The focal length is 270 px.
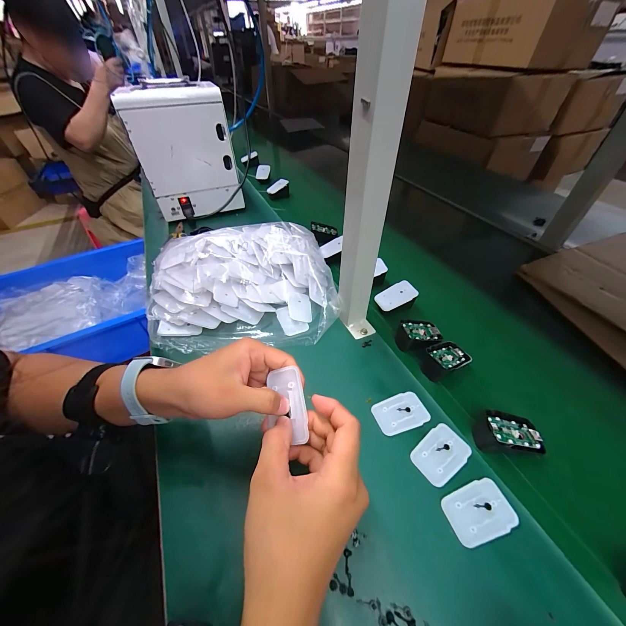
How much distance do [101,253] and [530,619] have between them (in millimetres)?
1175

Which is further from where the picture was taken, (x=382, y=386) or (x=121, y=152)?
(x=121, y=152)

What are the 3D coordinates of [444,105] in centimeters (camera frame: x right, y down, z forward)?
(68.9, -108.3, 139.9)

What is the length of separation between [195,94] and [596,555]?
3.048 feet

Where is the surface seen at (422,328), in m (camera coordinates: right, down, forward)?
(0.175, 0.025, 0.430)

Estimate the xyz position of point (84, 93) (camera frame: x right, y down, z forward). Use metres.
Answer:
(-0.904, -0.867, 1.059)

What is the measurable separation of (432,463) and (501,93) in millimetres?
1533

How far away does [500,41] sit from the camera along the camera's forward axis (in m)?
1.07

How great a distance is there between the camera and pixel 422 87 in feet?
4.78

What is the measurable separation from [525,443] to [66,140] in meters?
1.72

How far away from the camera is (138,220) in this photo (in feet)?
4.35

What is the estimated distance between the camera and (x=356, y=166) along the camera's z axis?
12.43 inches

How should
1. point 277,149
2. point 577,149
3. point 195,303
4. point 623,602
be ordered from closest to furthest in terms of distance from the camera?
point 623,602 < point 195,303 < point 577,149 < point 277,149

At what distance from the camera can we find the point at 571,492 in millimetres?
299

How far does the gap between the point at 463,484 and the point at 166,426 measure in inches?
13.93

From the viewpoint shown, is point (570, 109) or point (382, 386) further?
point (570, 109)

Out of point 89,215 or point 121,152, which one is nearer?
point 121,152

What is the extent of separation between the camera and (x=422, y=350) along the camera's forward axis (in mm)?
419

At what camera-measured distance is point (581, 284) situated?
0.52 meters

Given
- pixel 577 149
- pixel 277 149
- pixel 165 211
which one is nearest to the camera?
pixel 165 211

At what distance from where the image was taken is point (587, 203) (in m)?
0.58

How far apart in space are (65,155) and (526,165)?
213.8 cm

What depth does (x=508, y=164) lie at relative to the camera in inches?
51.07
